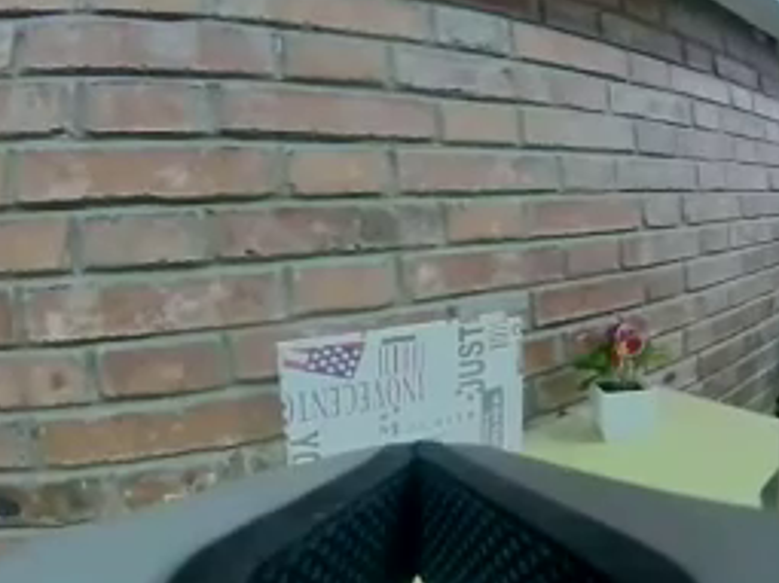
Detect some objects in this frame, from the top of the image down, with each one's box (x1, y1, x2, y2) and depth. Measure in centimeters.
- white printed sign: [278, 314, 522, 464]; 45.2 cm
- potted flower: [574, 317, 669, 443]; 49.2 cm

